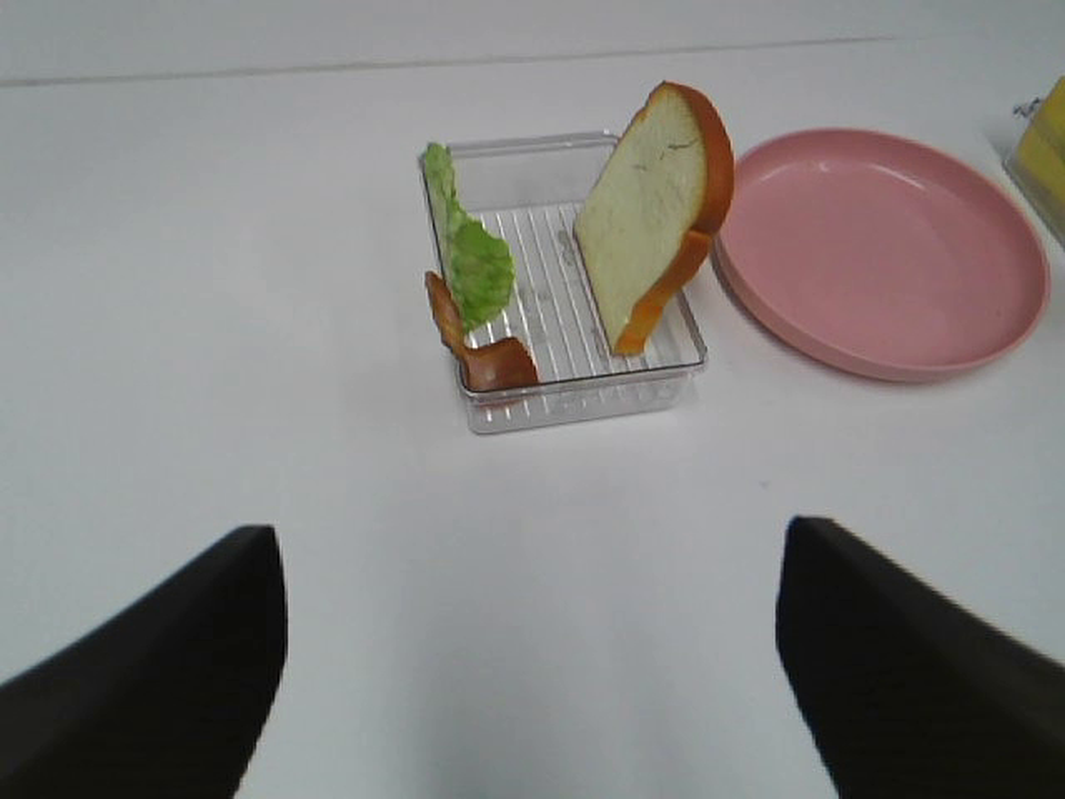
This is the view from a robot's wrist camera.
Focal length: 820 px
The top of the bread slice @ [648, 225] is 13.4 cm above the table.
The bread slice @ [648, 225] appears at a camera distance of 45.0 cm.
